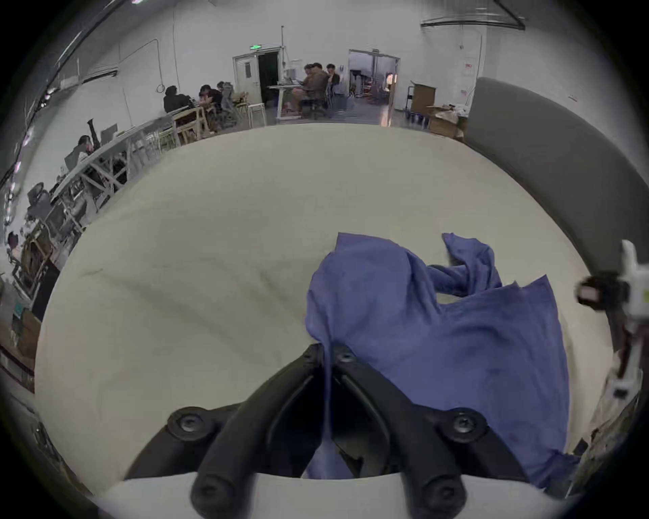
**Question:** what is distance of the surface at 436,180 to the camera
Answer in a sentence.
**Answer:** The camera's distance to the surface at 436,180 comes out to 44.8 centimetres.

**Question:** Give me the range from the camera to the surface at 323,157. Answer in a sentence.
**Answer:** The range from the camera to the surface at 323,157 is 50.5 centimetres.

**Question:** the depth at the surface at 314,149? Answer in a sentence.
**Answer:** The scene depth at the surface at 314,149 is 55.6 centimetres.

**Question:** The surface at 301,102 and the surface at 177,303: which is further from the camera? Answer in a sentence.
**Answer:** Of the surface at 301,102 and the surface at 177,303, the one with the larger depth is the surface at 301,102.

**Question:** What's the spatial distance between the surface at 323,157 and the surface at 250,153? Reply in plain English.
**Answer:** Straight-line distance, the surface at 323,157 to the surface at 250,153: 26.1 centimetres.

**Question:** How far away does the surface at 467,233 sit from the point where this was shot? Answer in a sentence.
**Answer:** Relative to the camera, the surface at 467,233 sits at a depth of 30.8 centimetres.

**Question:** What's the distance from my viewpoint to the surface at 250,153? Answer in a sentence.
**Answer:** The surface at 250,153 has a depth from the camera of 55.4 centimetres.

